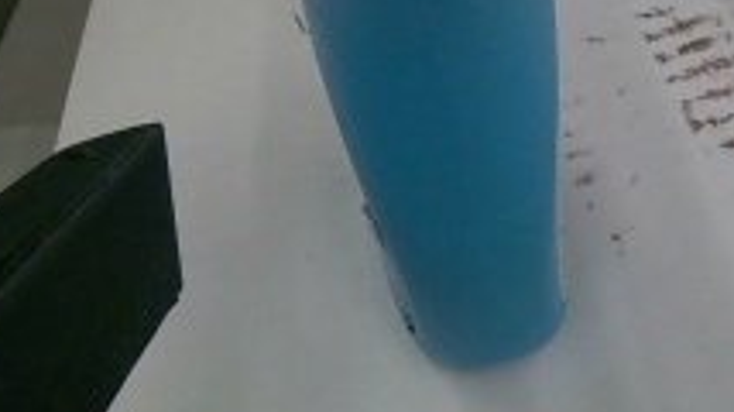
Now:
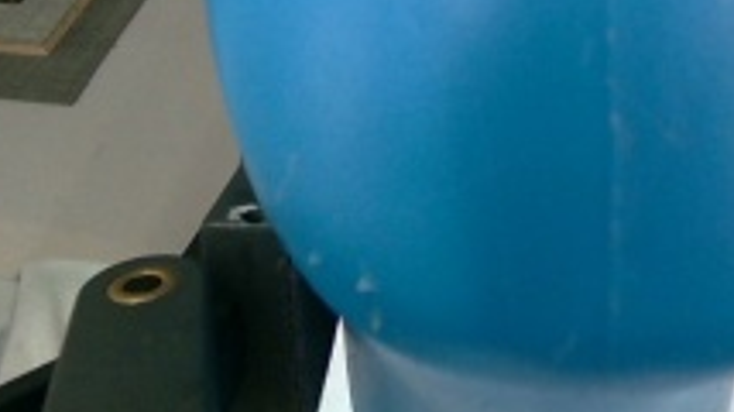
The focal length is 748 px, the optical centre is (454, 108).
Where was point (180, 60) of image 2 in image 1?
[73, 32]
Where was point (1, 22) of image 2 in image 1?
out of view
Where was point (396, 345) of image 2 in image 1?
on the gripper
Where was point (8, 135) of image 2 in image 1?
out of view
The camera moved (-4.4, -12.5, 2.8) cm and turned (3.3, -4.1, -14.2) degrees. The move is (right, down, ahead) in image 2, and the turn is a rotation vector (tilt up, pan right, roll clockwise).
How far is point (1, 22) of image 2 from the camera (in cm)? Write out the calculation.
Match in image 1: out of view, so can't triangulate
Depth by eye ≈ 143.3 cm
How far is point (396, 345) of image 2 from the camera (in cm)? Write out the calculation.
Match in image 1: it moves with the camera, so can't triangulate
Depth by eye ≈ 5.9 cm
